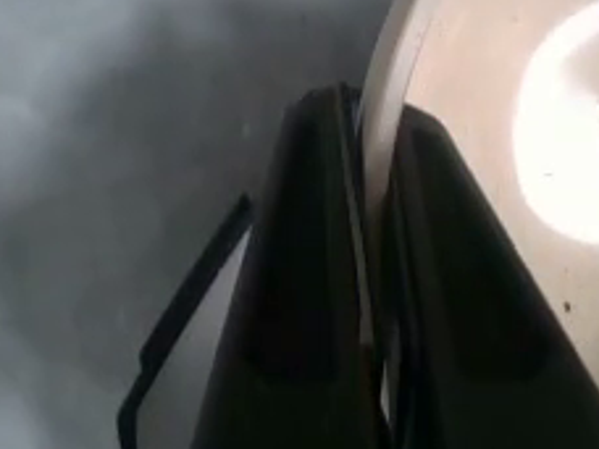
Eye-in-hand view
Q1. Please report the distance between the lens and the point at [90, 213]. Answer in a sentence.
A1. Along the camera's viewing axis, the point at [90, 213] is 71.5 centimeters out.

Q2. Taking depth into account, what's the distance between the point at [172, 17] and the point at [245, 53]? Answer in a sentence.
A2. Measured point to point, the point at [172, 17] and the point at [245, 53] are 6.5 centimeters apart.

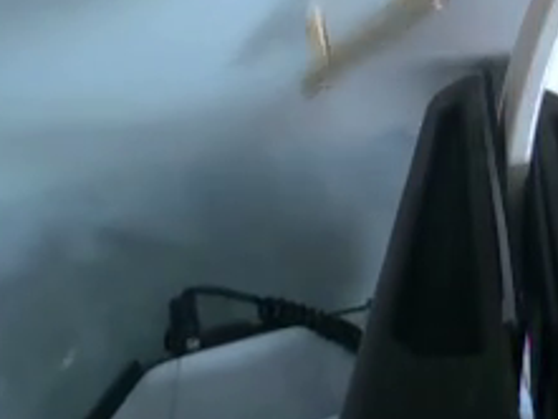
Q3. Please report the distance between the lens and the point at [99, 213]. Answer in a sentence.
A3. Along the camera's viewing axis, the point at [99, 213] is 94.3 centimeters out.

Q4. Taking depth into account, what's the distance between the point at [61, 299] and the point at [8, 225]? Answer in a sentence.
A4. Measured point to point, the point at [61, 299] and the point at [8, 225] are 9.2 centimeters apart.

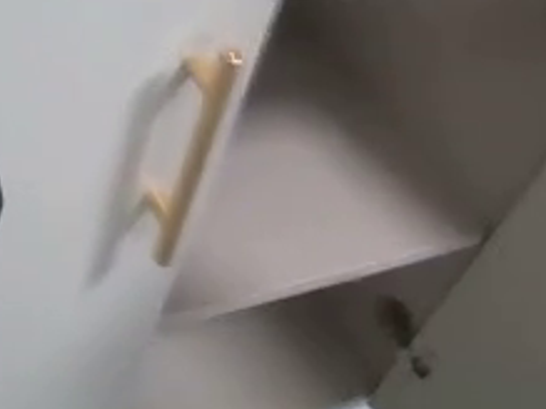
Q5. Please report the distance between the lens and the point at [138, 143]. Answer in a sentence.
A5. Along the camera's viewing axis, the point at [138, 143] is 39.5 centimeters out.

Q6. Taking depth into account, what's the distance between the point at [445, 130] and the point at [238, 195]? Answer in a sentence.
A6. Measured point to point, the point at [445, 130] and the point at [238, 195] are 23.0 centimeters apart.

